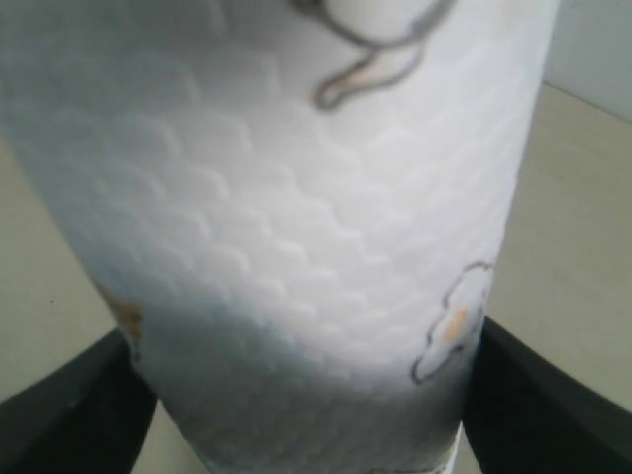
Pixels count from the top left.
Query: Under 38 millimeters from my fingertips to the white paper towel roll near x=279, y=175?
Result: no
